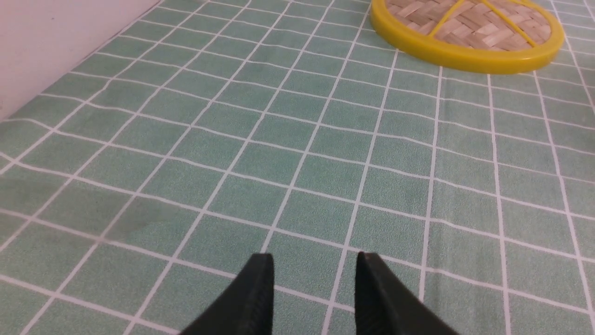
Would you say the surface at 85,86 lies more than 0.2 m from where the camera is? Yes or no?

yes

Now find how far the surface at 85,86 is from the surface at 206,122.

roughly 0.125 m

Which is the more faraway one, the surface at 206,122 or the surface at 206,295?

the surface at 206,122

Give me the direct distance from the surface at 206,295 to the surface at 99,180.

roughly 0.126 m

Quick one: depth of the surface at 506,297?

roughly 0.251 m

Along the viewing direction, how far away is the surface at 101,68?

roughly 0.409 m

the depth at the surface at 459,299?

roughly 0.248 m

